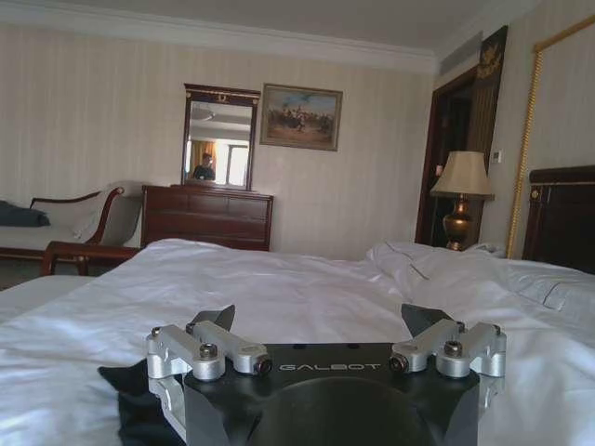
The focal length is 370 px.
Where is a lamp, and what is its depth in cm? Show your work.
Location: (463, 178)
Endpoints: (444, 229), (482, 153)
Size in pixels = sqrt((482 - 444)^2 + (229 - 153)^2) = 85 px
Real size ≈ 57.2 cm
Distance from the camera = focal length * real size / size in pixels = 370 * 57.2 / 85 = 249.0 cm
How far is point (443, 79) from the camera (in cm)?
351.8
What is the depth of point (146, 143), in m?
3.573
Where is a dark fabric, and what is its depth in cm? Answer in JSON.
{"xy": [13, 216], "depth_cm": 320.2}
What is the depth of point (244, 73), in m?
3.589
